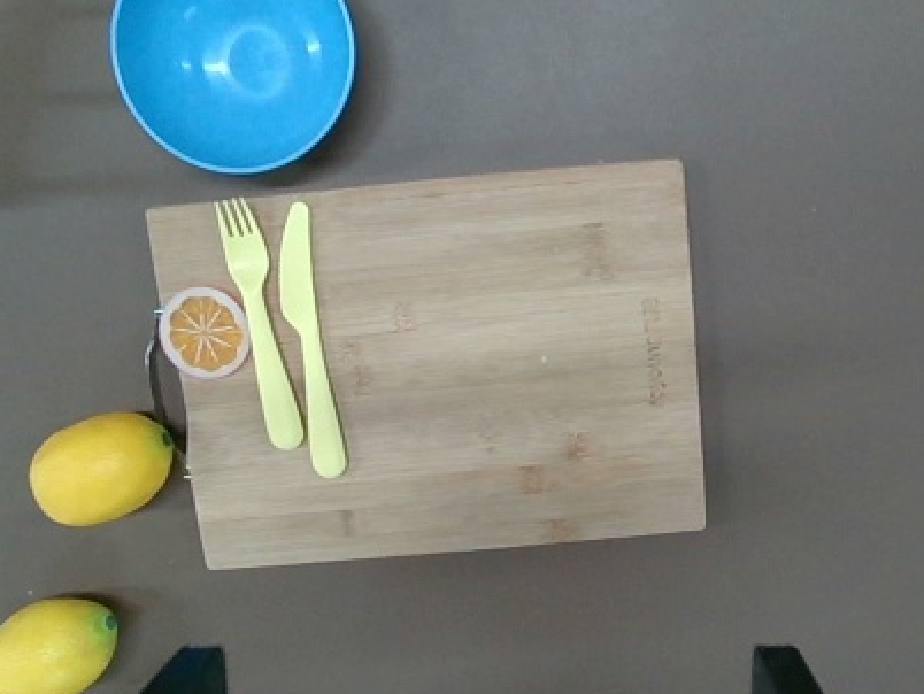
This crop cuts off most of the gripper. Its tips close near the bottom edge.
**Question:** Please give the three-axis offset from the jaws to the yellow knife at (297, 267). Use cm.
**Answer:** The yellow knife is 14.4 centimetres left, 6.6 centimetres up and 39.1 centimetres forward.

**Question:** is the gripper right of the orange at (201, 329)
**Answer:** yes

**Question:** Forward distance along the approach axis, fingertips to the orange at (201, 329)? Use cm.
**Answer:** 39.4 centimetres in the pointing direction.

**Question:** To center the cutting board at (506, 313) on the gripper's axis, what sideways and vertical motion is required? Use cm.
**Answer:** To line the gripper up with the cutting board at (506, 313) in its own frame, it should move 1.6 centimetres left and 3.7 centimetres up.

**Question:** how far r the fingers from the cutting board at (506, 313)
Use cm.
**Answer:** Roughly 39.8 centimetres.

